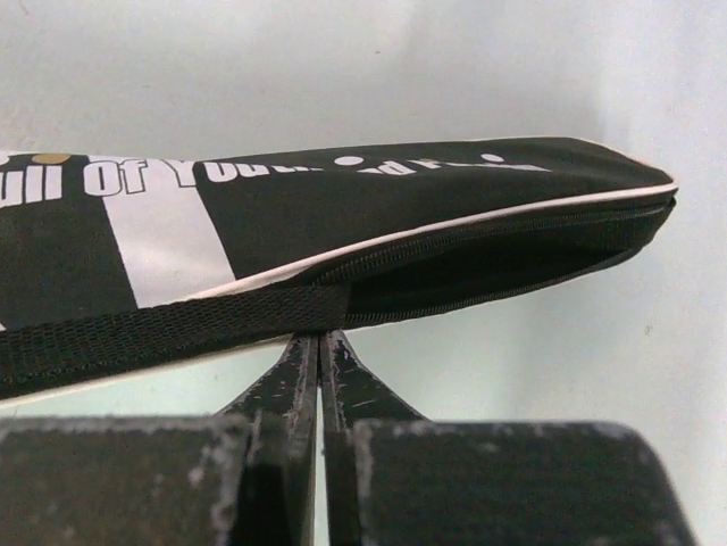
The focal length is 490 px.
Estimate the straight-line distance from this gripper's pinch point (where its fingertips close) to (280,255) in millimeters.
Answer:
26

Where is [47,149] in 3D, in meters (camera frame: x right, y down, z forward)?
(-0.174, -0.068, 0.253)

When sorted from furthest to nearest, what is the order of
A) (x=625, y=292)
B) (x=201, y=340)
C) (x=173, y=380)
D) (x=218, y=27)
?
1. (x=625, y=292)
2. (x=218, y=27)
3. (x=173, y=380)
4. (x=201, y=340)

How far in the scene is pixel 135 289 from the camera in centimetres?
14.6

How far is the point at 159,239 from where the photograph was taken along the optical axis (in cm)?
15.6

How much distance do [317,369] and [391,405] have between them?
0.03 m

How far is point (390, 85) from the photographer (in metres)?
0.31

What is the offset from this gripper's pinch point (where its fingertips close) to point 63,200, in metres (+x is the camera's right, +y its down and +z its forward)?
(-0.093, -0.044, 0.015)

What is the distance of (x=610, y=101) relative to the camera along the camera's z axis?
0.34 m

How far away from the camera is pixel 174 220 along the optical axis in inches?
6.32

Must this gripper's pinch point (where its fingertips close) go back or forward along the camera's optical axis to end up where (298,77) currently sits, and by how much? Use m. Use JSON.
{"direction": "forward", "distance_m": 0.147}

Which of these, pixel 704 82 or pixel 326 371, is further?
pixel 704 82

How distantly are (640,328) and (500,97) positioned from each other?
0.17 meters

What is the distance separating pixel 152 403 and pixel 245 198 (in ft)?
0.45

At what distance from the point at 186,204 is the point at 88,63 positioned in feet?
0.57

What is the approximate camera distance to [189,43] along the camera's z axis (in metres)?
0.28

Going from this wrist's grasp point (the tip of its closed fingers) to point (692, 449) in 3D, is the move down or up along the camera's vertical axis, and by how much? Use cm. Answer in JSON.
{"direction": "down", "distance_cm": 8.7}

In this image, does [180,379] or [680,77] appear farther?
[680,77]

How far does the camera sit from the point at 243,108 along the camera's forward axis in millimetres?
284

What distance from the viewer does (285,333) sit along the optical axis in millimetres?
134

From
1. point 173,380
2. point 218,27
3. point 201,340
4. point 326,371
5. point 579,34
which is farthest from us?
point 579,34

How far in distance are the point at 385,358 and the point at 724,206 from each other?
257 mm

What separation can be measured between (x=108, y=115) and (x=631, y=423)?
35.1 cm

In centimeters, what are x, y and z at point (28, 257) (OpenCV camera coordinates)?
(-10.9, -0.5, 14.9)

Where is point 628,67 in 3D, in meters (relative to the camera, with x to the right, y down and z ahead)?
(0.183, -0.142, 0.354)

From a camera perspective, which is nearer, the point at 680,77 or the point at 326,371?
the point at 326,371

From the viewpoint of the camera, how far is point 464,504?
30 mm
